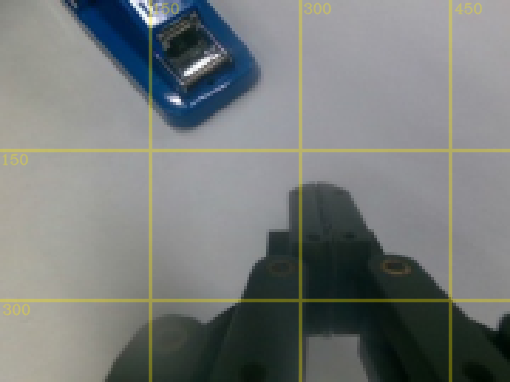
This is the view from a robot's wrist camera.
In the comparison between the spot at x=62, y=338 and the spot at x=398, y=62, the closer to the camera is the spot at x=62, y=338.
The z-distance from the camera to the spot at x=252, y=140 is 0.156 m.
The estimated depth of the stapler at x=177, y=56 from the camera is 0.151 m.
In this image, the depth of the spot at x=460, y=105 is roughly 0.149 m.
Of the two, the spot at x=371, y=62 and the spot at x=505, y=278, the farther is the spot at x=371, y=62.
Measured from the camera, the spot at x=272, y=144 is 0.154 m away.
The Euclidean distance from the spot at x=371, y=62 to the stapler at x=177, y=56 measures 0.090 m.
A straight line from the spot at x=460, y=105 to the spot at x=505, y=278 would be 0.076 m long.
